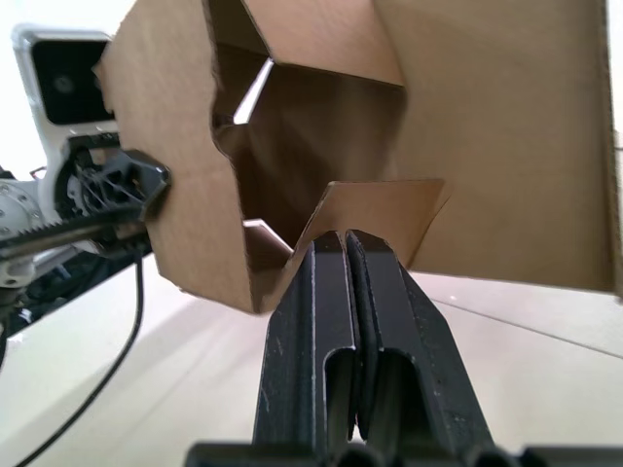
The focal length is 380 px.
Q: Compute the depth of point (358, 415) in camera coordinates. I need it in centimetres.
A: 6.7cm.
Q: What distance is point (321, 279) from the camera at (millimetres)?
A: 71mm.
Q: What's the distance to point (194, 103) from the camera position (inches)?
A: 4.1in.
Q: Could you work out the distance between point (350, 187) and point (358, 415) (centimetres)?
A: 5.3cm.
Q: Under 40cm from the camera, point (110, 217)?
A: Yep.
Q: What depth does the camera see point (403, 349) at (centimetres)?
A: 5.9cm.
